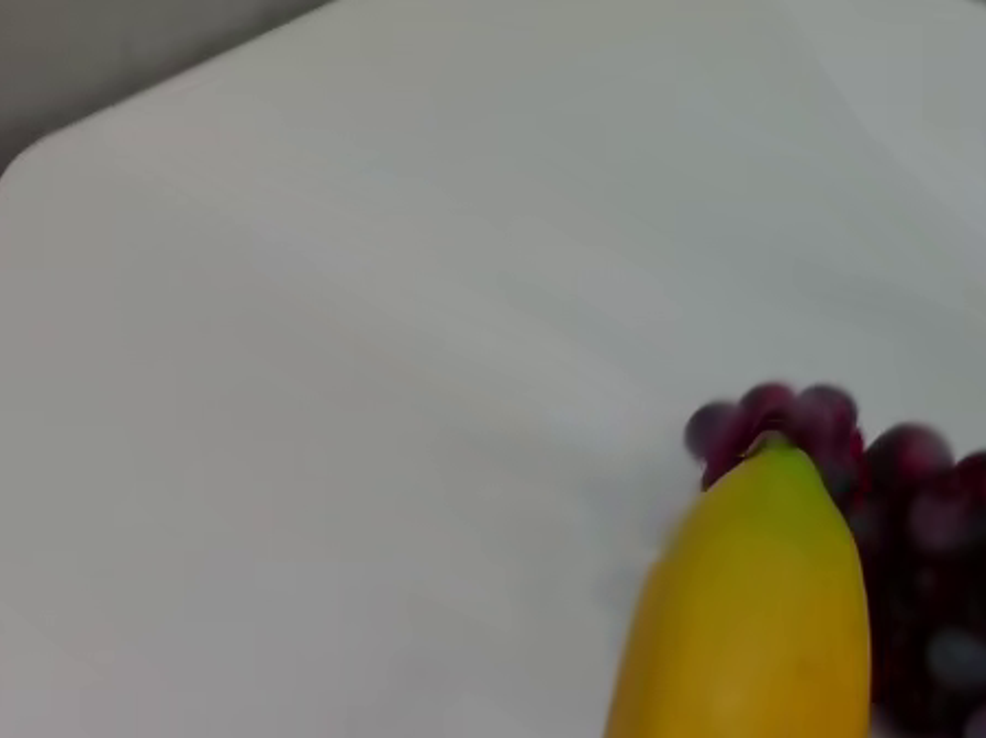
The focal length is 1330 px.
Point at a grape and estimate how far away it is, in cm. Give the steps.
Position in the image: (967, 664)
Edge pixels: (958, 693), (973, 633)
Span in the image = sqrt((973 - 958)^2 + (693 - 633)^2) = 62 px
Real span: about 1.4 cm
Distance from the camera = focal length * real span / span in the image = 1330 * 1.4 / 62 = 30.0 cm
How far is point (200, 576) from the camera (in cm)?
37.3
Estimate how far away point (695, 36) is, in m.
0.60
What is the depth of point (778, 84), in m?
0.57
